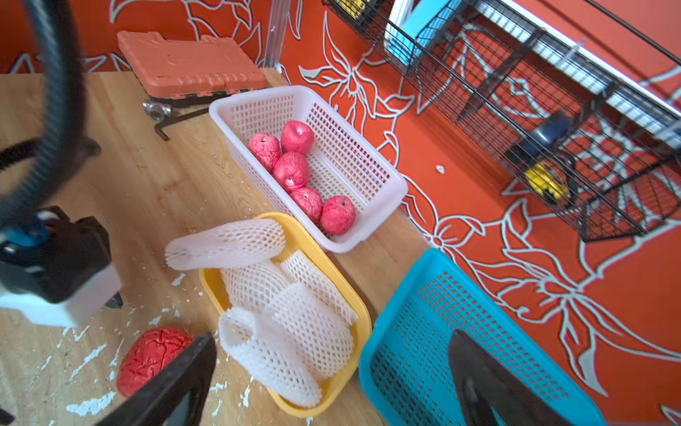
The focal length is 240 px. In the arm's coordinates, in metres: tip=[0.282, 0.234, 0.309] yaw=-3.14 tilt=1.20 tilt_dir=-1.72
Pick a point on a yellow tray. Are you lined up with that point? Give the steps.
Yellow tray: at (362, 317)
Going straight down, the gripper lands at: (247, 399)
Gap right in the picture: about 0.141 m
Gap up in the picture: about 0.095 m
Picture right, in the arm's axes = (cos(yaw), sin(yaw)) = (cos(-3.14), sin(-3.14)) = (-1.000, -0.002)
Picture up, in the arm's axes = (-sin(yaw), cos(yaw)) = (0.002, -1.000)
Move = gap right * picture right + gap up * picture up = 0.141 * (-1.000, -0.002) + 0.095 * (0.002, -1.000) = (-0.141, -0.095) m
New position = tip + move = (0.282, 0.234) + (-0.141, -0.095) = (0.141, 0.139) m
Length of the move = sqrt((-0.141)^2 + (-0.095)^2) = 0.170 m
Lined up (within 0.02 m)? 0.170 >= 0.02, so no
